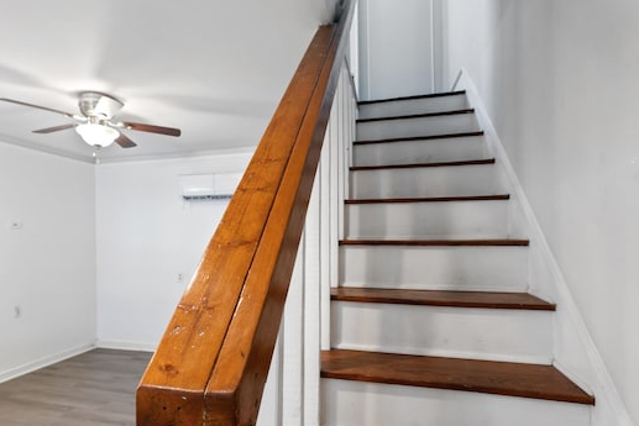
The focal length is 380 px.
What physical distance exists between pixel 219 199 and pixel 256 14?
2.63 meters

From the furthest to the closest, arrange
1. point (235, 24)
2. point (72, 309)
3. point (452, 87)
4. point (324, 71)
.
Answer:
point (72, 309)
point (452, 87)
point (235, 24)
point (324, 71)

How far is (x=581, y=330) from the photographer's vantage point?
1.10 meters

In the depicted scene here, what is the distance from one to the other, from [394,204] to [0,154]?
3561 millimetres

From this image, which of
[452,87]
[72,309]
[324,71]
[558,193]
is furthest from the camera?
[72,309]

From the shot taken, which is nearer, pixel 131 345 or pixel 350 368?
pixel 350 368

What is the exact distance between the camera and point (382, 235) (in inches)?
70.7

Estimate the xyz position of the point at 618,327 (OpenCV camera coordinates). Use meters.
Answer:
(0.72, 0.28, 0.96)

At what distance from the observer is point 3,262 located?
3153 mm

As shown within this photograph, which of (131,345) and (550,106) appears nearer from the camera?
(550,106)

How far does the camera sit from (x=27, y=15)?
56.9 inches

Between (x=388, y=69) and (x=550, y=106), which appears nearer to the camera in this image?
(x=550, y=106)

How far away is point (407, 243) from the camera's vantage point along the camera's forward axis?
154cm

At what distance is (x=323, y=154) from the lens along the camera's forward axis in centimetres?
117

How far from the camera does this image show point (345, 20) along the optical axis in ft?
5.07

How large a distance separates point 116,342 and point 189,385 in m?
4.51

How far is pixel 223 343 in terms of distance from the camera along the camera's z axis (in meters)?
0.39

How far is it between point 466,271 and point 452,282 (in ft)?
0.22

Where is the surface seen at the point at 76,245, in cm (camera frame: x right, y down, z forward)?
(-270, 36, 395)

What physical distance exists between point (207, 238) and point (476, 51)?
2.98 m

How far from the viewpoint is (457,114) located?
99.0 inches

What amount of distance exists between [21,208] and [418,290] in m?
3.72

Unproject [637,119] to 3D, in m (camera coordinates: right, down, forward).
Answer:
(0.69, -0.20, 0.89)
